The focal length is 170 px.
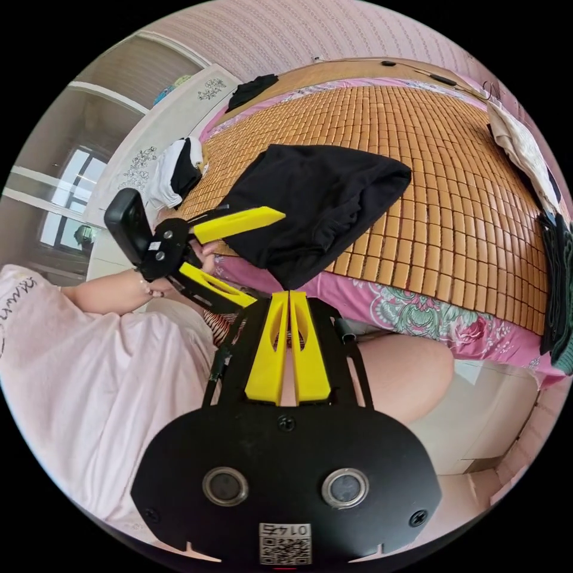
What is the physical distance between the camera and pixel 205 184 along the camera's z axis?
580 mm

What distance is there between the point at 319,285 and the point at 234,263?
22.4 centimetres

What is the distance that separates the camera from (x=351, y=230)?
25.2cm

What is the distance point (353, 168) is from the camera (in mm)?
254

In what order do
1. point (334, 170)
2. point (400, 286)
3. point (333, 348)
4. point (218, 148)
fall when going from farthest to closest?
point (218, 148) > point (334, 170) > point (400, 286) > point (333, 348)

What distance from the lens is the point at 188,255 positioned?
157mm

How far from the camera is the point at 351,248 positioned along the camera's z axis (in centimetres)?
26.3

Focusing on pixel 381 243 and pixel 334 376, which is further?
pixel 381 243

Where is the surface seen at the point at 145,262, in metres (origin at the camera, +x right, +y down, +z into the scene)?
(-0.156, -0.034, 0.143)

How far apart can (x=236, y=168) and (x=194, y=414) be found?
67.4 centimetres

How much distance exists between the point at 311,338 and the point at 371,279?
0.205 meters

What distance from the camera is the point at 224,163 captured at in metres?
0.547

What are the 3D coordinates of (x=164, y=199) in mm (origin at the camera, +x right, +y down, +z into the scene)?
(-575, -433, 582)

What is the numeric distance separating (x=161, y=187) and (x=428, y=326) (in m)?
1.004

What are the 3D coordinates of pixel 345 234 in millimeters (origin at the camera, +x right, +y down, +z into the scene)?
(95, -96, 256)

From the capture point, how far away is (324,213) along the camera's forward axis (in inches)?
10.66

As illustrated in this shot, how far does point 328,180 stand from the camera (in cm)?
27.9

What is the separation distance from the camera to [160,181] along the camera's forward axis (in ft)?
1.736

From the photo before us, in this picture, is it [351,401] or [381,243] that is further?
[381,243]

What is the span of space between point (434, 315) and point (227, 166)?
2.543 feet

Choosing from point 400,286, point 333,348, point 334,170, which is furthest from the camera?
point 334,170

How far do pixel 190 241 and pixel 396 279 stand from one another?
0.283 meters

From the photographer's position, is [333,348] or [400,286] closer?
[333,348]
